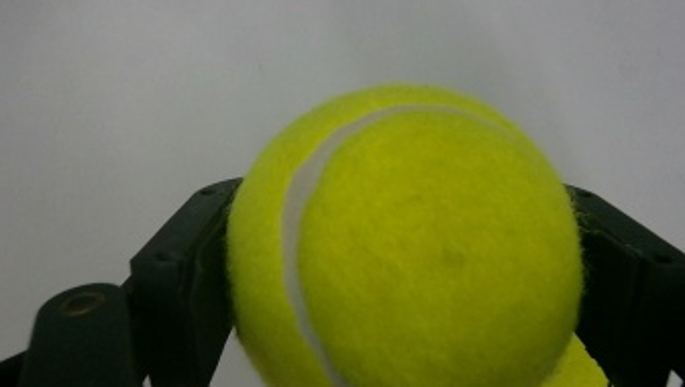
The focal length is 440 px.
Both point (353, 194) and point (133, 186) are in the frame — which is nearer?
point (353, 194)

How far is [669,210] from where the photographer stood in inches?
7.54

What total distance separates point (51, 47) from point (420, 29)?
0.147 metres

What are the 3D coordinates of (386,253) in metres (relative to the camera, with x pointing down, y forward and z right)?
(0.009, 0.064, 0.006)

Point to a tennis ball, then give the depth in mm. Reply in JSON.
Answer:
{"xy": [408, 253], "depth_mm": 64}

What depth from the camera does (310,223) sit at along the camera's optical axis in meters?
0.067

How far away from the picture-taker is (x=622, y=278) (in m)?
0.071

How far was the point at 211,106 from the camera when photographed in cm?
17.5

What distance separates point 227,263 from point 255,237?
0.037ft

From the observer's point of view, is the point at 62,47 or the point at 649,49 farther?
the point at 649,49

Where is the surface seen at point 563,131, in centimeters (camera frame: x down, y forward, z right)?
(-2.7, 19.0, 9.7)

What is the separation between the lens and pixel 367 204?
0.066 meters

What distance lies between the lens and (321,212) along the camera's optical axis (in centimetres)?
6.7

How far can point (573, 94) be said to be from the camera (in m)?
0.192

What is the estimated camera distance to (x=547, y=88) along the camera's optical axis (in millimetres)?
191

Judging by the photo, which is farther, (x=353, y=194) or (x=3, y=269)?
(x=3, y=269)

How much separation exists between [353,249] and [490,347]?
0.078 ft

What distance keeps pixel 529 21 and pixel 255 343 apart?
7.29 inches
